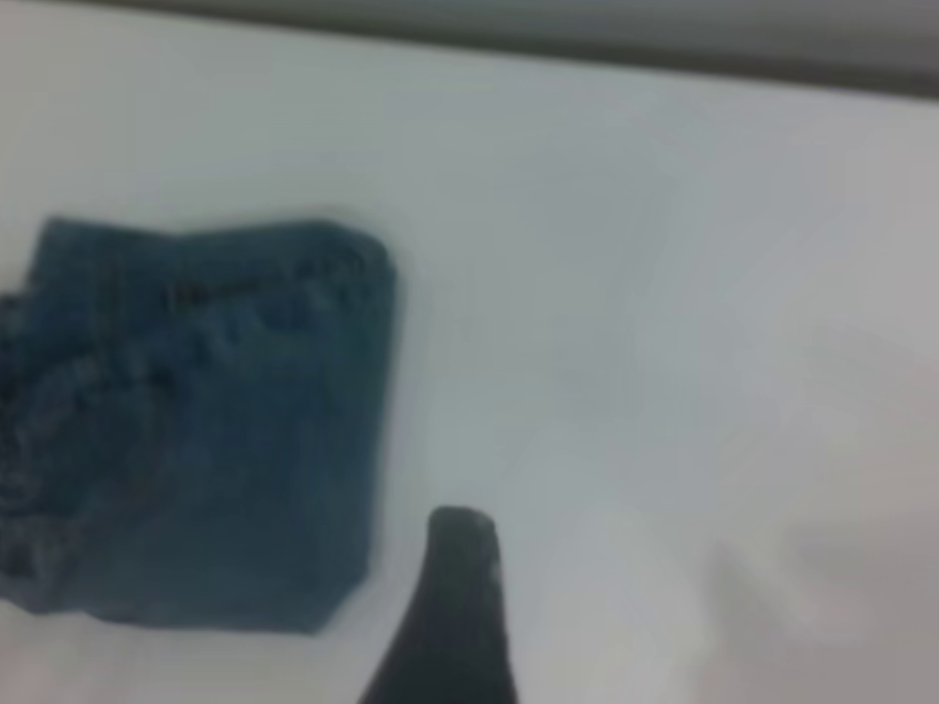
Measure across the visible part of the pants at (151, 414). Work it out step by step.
Physical size ≈ 21.5 cm
Endpoints: (130, 622), (171, 235)
Size in the image = √((171 − 130)² + (622 − 235)²) = 389 px
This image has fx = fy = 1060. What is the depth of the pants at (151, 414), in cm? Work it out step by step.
Distance from the camera = focal length × physical size ÷ size in the image = 1060 × 21.5 ÷ 389 = 58.6 cm
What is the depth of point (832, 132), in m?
0.541
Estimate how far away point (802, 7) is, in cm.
58.4
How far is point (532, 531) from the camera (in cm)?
53.2
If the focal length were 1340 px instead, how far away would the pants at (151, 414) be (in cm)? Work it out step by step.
Distance from the camera = focal length × physical size ÷ size in the image = 1340 × 21.5 ÷ 389 = 74.1 cm
